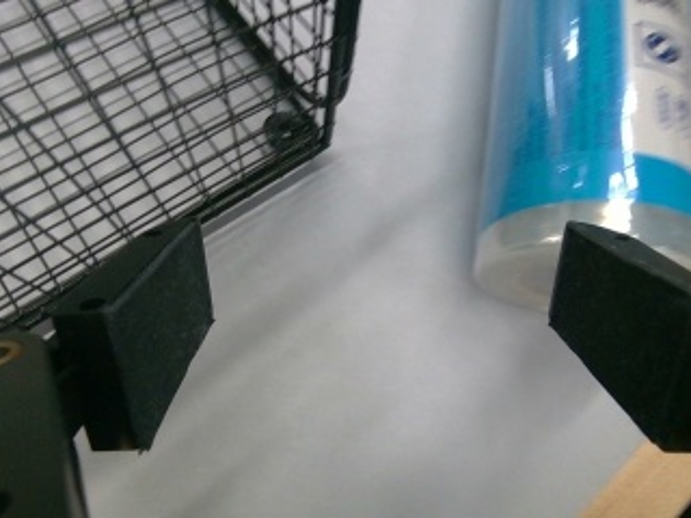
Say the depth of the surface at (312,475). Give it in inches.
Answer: 5.4 inches.
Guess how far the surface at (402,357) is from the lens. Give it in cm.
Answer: 15.1 centimeters.
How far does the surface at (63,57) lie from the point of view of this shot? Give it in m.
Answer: 0.169 meters.
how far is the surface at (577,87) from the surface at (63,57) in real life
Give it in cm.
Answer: 17.3 centimeters.
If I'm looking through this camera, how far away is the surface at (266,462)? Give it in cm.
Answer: 13.7 centimeters.
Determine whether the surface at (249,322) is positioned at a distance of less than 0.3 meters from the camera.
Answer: Yep.
